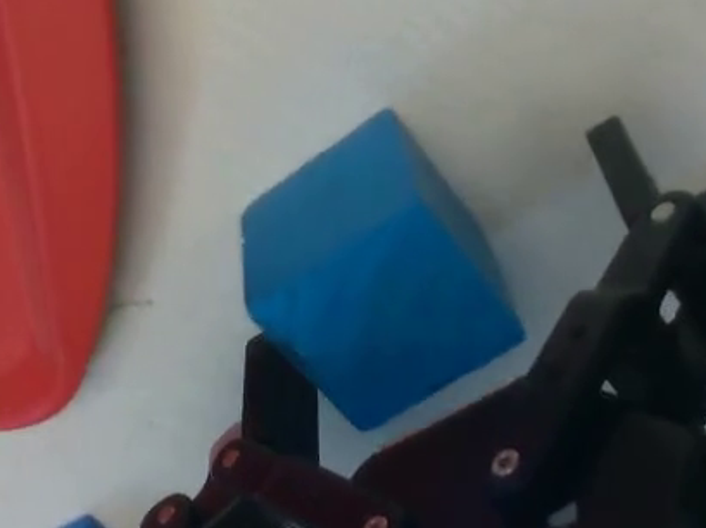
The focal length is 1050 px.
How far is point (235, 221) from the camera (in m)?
0.282
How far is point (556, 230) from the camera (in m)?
0.289
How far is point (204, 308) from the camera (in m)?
0.299
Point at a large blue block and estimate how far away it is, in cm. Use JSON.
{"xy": [378, 268], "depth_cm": 23.8}
